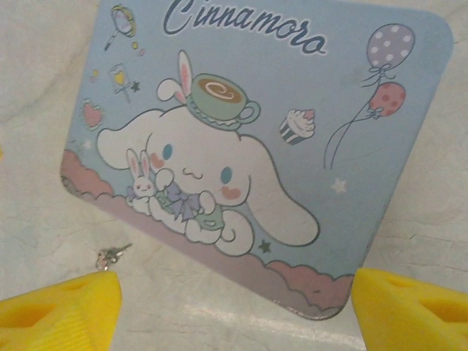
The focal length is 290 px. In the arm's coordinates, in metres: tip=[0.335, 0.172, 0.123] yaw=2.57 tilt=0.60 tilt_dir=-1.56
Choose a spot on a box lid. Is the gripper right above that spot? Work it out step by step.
Box lid: pixel (256, 138)
Spot straight below the gripper: (264, 257)
Offset right in the image ≈ -0.002 m
Offset up in the image ≈ 0.052 m
Image right, in the arm's axes = (cos(yaw), sin(yaw)) = (cos(2.57), sin(2.57)) = (-0.841, 0.541)
Image up, in the arm's axes = (-sin(yaw), cos(yaw)) = (-0.541, -0.841)
Move = offset right × image right + offset up × image up = -0.002 × (-0.841, 0.541) + 0.052 × (-0.541, -0.841) = (-0.026, -0.045) m
New position = tip + move = (0.335, 0.172) + (-0.026, -0.045) = (0.309, 0.127) m
Length of the move = √((-0.026)² + (-0.045)²) = 0.052 m
Lined up (within 0.02 m)? 0.052 ≥ 0.02, so no
